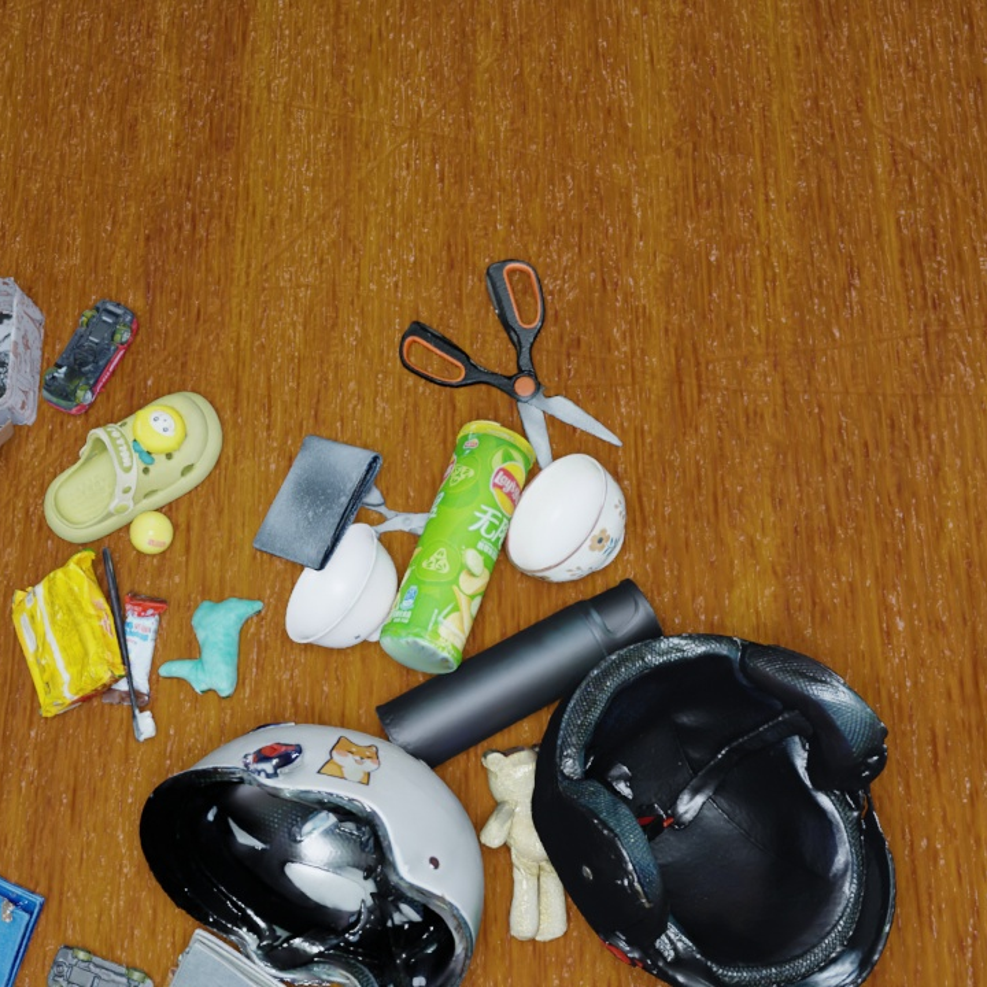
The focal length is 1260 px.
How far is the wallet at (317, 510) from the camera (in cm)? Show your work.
Edges: (347, 444), (288, 561)
Actual span across the line of sight: about 11.9 cm
Span in the image = sqrt((347 - 288)^2 + (561 - 444)^2) = 131 px
Distance from the camera = focal length * actual span / span in the image = 1260 * 11.9 / 131 = 114.5 cm
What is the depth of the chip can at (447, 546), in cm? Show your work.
Edges: (507, 428), (411, 669)
Actual span across the line of sight: about 22.2 cm
Span in the image = sqrt((507 - 411)^2 + (669 - 428)^2) = 259 px
Distance from the camera = focal length * actual span / span in the image = 1260 * 22.2 / 259 = 108.0 cm
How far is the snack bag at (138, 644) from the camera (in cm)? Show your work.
Edges: (146, 596), (125, 704)
Actual span across the line of sight: about 10.0 cm
Span in the image = sqrt((146 - 125)^2 + (704 - 596)^2) = 110 px
Distance from the camera = focal length * actual span / span in the image = 1260 * 10.0 / 110 = 114.5 cm
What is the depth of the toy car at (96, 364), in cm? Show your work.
Edges: (122, 304), (57, 408)
Actual span across the line of sight: about 11.9 cm
Span in the image = sqrt((122 - 57)^2 + (408 - 304)^2) = 123 px
Distance from the camera = focal length * actual span / span in the image = 1260 * 11.9 / 123 = 121.9 cm
